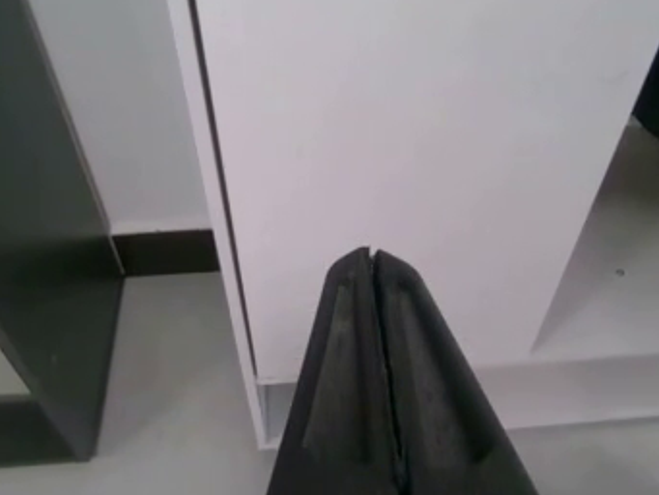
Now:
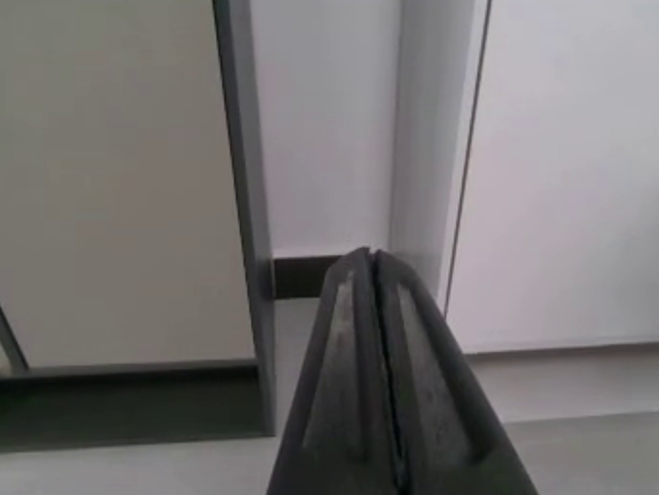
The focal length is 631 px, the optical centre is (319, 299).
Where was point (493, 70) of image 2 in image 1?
[220, 59]
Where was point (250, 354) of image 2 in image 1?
[19, 388]
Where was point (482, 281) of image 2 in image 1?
[284, 310]
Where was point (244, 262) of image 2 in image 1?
out of view
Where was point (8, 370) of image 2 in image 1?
out of view
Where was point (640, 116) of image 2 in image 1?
[454, 115]
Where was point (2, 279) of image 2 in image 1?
out of view
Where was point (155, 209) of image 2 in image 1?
out of view
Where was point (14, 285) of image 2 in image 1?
out of view
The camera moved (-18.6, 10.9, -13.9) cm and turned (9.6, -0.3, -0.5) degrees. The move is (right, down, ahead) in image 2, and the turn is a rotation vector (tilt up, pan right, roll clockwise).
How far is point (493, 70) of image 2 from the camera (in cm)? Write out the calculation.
Match in image 1: (220, 59)
Lens distortion: small
Without the rotation = (220, 59) rotated by (-9.6, 0.3, 0.5) degrees = (230, 173)
Disparity in x = 230 - 493 = -263 px
Pixels from centre = 230 - 319 = -89 px
Depth = (focal length × move right - pixels from centre × move ahead) / disparity = (631 × (-18.6) - (-89) × (-13.9)) / (-263) = (-11736.6 - 1237.1) / (-263) = -12973.7 / (-263) = 49.3 cm
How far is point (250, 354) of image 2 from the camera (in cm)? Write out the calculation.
Match in image 1: (19, 388)
Lens distortion: small
Without the rotation = (19, 388) rotated by (-9.6, 0.3, 0.5) degrees = (10, 496)
Disparity in x = 10 - 250 = -240 px
Pixels from centre = 10 - 319 = -309 px
Depth = (focal length × move right - pixels from centre × move ahead) / disparity = (631 × (-18.6) - (-309) × (-13.9)) / (-240) = (-11736.6 - 4295.1) / (-240) = -16031.7 / (-240) = 66.8 cm
